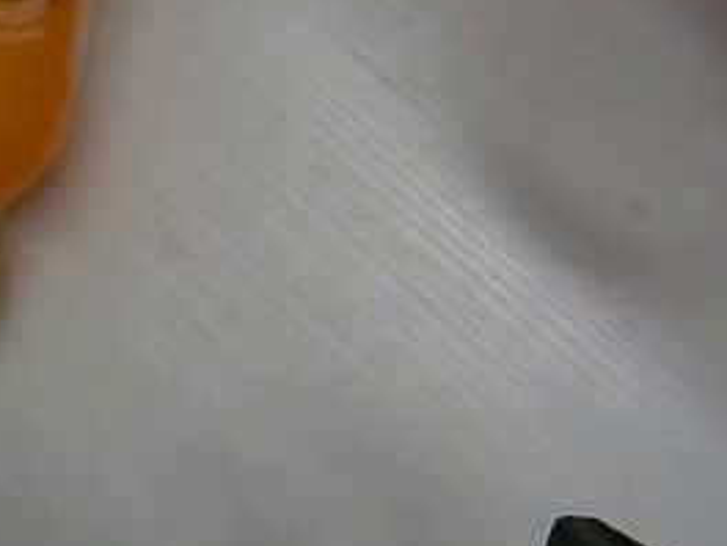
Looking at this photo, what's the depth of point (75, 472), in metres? That's 0.269 metres.
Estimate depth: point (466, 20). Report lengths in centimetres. Somewhere near 29.1 centimetres.
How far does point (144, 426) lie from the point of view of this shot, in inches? 10.7 inches or so.
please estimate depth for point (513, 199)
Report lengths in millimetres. Point (513, 199) sits about 283 millimetres away.
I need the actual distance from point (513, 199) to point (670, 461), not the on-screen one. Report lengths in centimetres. The distance is about 7.7 centimetres.
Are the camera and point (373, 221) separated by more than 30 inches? no
